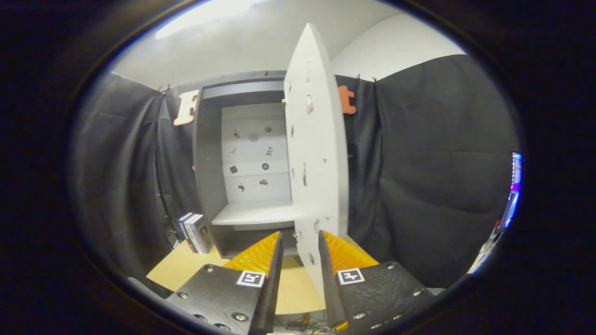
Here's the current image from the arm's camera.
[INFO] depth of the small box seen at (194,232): 0.62 metres.
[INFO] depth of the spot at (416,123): 0.74 metres.
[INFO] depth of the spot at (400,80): 0.75 metres.
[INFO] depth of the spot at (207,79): 0.76 metres.
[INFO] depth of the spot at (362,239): 1.21 metres.
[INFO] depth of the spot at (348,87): 0.98 metres.
